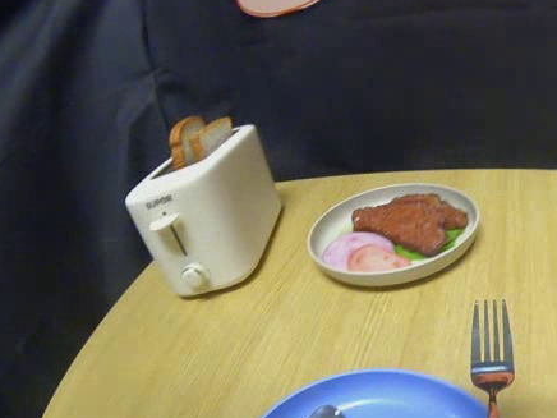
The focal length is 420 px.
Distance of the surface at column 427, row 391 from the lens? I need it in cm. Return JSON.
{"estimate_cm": 25.9}

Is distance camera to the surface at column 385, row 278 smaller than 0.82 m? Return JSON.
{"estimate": true}

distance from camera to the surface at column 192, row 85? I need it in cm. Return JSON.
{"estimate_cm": 106.5}

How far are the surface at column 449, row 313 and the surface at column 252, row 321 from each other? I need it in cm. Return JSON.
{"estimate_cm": 21.8}

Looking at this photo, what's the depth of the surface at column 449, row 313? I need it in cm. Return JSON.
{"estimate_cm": 34.8}

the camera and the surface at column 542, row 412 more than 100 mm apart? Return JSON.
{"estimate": true}

